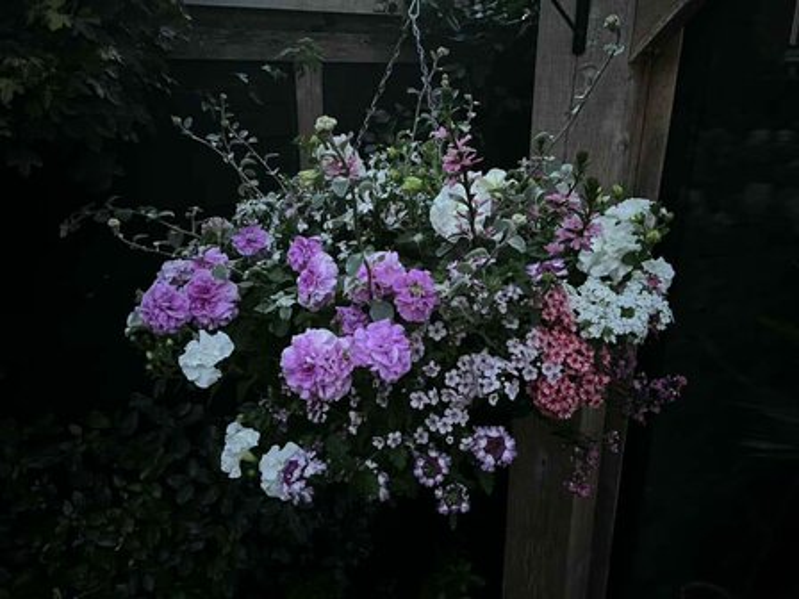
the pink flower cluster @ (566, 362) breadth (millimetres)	73
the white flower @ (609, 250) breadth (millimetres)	70
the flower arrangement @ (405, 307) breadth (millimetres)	595
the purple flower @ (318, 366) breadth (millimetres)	74
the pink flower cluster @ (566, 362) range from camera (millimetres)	1187
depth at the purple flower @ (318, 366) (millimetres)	1107
